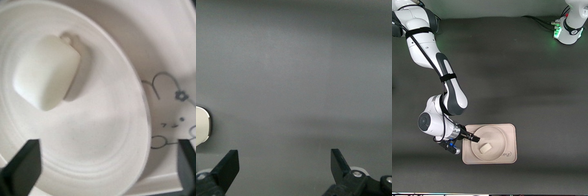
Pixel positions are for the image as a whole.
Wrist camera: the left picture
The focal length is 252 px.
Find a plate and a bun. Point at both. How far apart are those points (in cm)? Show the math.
Plate: pixel (96, 154), depth ≈ 24.0 cm
Bun: pixel (45, 72), depth ≈ 20.2 cm
Difference in the image plane ≈ 8.9 cm
Depth difference = 24.0 - 20.2 = 3.8 cm
Straight-line distance = sqrt(difference in the image plane^2 + depth difference^2) = sqrt(8.9^2 + 3.8^2) = 9.7 cm
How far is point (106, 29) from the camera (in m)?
0.21
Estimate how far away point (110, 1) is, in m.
0.20
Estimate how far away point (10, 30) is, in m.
0.24
